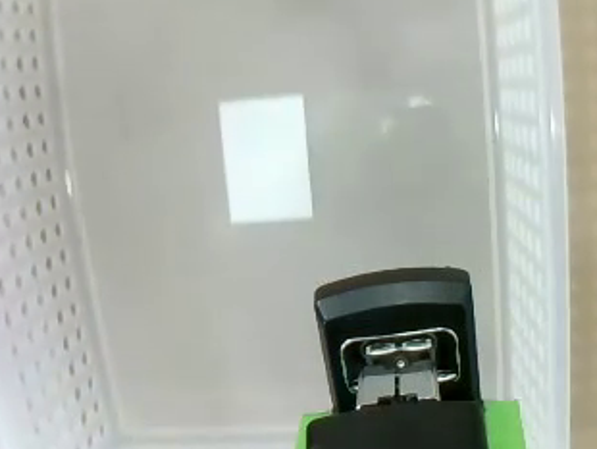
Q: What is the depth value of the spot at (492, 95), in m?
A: 0.269 m
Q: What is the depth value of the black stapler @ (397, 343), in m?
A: 0.136 m
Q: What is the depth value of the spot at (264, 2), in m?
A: 0.276 m
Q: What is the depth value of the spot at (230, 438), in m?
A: 0.316 m
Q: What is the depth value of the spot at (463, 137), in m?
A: 0.277 m
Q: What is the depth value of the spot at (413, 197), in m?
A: 0.284 m
